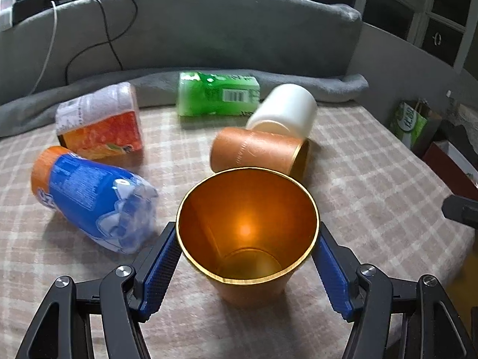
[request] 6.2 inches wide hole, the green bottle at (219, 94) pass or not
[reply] yep
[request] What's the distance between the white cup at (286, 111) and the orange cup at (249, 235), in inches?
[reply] Approximately 5.6 inches.
